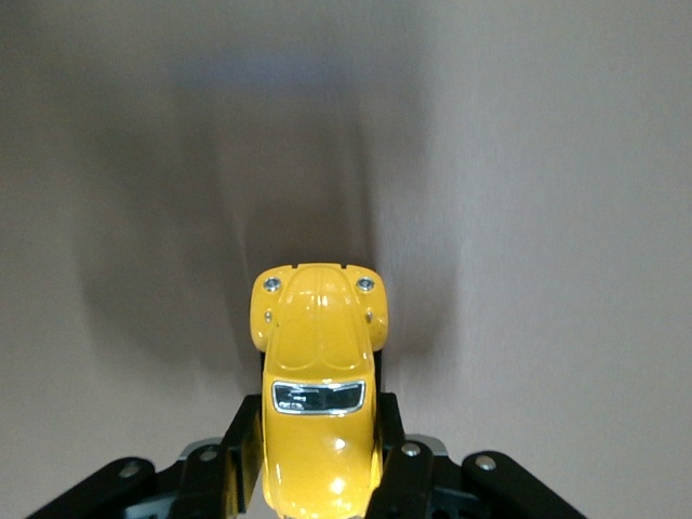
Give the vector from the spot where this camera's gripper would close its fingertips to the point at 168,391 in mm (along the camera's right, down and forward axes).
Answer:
(-61, -8, 2)

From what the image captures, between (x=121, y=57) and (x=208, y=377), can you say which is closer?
(x=121, y=57)

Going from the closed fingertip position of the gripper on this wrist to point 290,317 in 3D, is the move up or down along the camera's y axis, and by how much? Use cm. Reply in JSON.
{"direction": "up", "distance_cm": 4.2}

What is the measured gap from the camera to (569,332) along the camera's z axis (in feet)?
0.531

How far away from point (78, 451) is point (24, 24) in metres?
0.160

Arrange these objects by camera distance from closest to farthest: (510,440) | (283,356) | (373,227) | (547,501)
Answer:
(547,501) → (283,356) → (373,227) → (510,440)

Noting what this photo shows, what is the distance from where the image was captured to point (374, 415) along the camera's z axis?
133mm

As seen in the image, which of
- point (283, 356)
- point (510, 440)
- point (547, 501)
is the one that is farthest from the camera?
point (510, 440)

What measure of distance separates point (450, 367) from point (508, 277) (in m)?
0.042

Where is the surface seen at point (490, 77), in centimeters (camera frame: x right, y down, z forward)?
(4.7, -6.2, 13.9)

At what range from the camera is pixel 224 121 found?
0.141 m

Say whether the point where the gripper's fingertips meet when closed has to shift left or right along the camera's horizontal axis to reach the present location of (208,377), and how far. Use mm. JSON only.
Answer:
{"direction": "left", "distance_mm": 45}

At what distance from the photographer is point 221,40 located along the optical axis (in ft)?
0.444

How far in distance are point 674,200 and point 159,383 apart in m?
0.206

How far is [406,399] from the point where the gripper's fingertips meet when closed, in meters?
0.034

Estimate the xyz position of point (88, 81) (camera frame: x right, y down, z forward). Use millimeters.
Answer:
(-87, -60, 138)

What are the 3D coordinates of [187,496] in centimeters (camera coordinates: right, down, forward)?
(-3.5, 5.2, 9.1)

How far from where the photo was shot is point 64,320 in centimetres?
15.8

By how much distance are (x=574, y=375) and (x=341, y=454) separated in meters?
0.102

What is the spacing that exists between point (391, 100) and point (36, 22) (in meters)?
0.117

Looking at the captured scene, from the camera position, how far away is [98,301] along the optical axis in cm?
15.6

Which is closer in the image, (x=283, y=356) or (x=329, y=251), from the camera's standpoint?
(x=283, y=356)

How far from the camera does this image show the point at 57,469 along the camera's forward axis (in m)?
0.173

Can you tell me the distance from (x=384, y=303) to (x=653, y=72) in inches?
4.69

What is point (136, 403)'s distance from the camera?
0.167 m

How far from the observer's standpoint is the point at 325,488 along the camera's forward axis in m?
0.127

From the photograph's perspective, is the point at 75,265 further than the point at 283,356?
Yes
